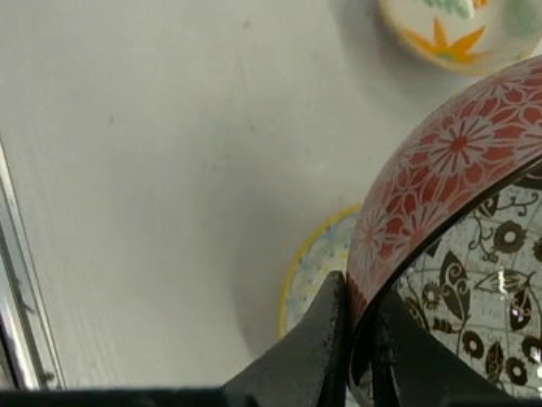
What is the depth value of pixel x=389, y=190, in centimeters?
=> 11.8 centimeters
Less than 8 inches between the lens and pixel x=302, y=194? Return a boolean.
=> false
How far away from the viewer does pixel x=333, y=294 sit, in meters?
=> 0.128 meters
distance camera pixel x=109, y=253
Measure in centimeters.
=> 35.1 centimeters
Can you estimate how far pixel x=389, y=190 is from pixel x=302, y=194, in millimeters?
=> 256 millimeters
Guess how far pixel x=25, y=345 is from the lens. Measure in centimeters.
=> 33.8 centimeters
